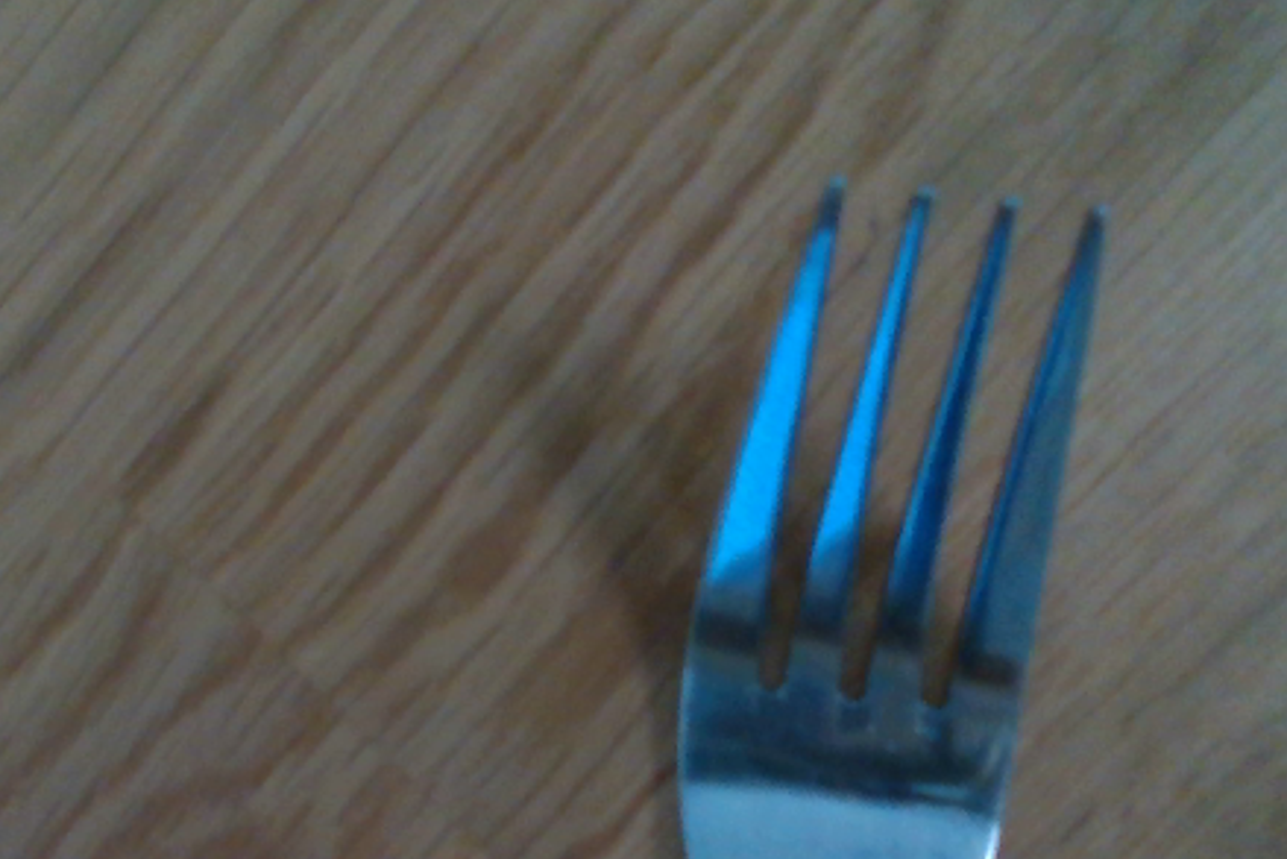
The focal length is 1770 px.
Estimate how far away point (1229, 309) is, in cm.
15.3
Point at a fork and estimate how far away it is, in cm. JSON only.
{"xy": [842, 813], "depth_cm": 14.6}
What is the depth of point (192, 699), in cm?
14.9
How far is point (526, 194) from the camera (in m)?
0.15
